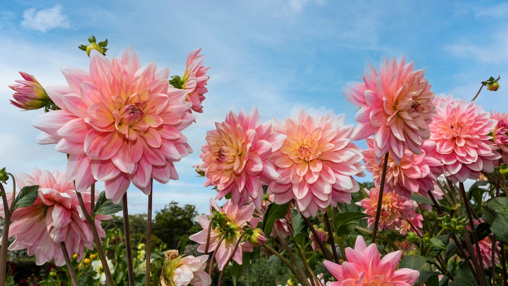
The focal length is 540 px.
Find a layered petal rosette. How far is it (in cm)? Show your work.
Pixel: (118, 124)
Edges: (35, 119), (190, 147)
Size in pixels = √((190 − 35)² + (147 − 119)²) = 158 px
Actual size ≈ 17.7 cm
Distance = focal length × actual size ÷ size in pixels = 540 × 17.7 ÷ 158 = 60.5 cm
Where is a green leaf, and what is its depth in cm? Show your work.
Pixel: (273, 216)
Edges: (262, 231), (288, 202)
Size in pixels = √((288 − 262)² + (231 − 202)²) = 39 px
Actual size ≈ 5.4 cm
Distance = focal length × actual size ÷ size in pixels = 540 × 5.4 ÷ 39 = 74.8 cm
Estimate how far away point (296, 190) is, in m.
0.682
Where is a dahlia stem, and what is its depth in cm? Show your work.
Pixel: (380, 199)
Edges: (373, 242), (387, 152)
Size in pixels = √((387 − 373)² + (242 − 152)²) = 91 px
Actual size ≈ 12.2 cm
Distance = focal length × actual size ÷ size in pixels = 540 × 12.2 ÷ 91 = 72.4 cm
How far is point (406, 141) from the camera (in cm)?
72.4
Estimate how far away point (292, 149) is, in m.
0.703
